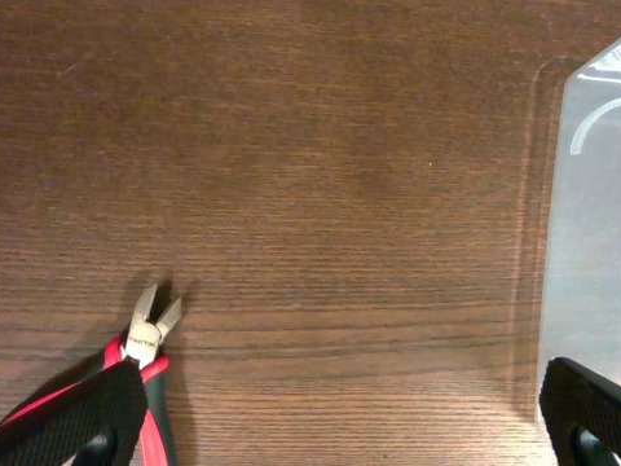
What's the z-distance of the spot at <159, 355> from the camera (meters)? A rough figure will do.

0.18 meters or so.

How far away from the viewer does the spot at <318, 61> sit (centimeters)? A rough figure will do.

18 centimeters or so.

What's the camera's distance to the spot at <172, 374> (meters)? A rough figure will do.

About 0.18 meters from the camera.

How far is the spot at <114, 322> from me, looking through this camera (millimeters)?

Its depth is about 181 millimeters.

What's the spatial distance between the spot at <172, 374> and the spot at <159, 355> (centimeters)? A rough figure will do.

Somewhere around 1 centimeter.

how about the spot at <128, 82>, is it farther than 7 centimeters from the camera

yes

